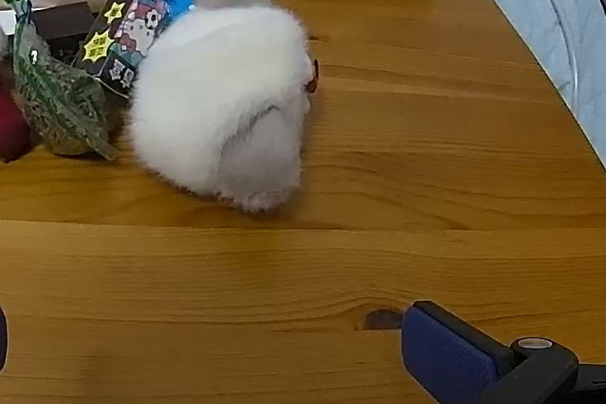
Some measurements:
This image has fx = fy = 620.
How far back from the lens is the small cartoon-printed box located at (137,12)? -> About 28.1 cm from the camera.
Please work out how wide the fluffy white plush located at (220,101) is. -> It measures about 7.3 cm.
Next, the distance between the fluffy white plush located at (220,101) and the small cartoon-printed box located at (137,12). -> Around 7.3 cm.
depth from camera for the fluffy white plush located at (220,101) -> It's 23.9 cm away.
